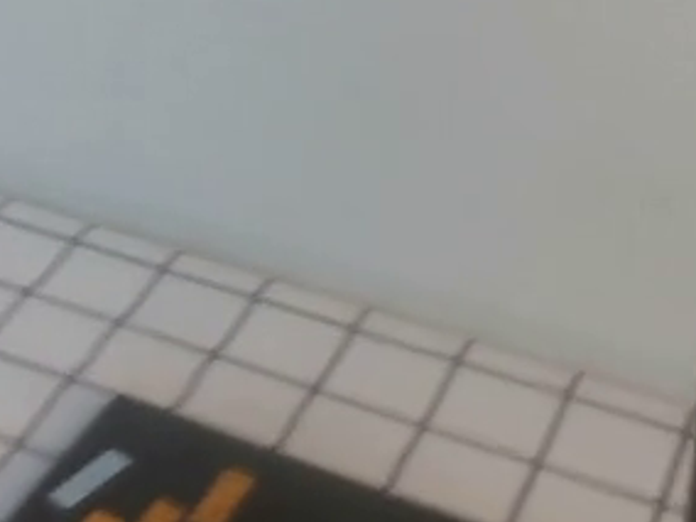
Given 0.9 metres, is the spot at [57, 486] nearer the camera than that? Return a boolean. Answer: true
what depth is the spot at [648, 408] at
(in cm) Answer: 61.3 centimetres
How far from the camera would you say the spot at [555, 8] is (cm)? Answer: 53.1 centimetres
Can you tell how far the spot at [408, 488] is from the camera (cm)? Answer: 58.0 centimetres
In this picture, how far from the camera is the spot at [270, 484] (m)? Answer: 0.540 metres
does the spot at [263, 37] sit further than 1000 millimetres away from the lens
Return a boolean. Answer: false
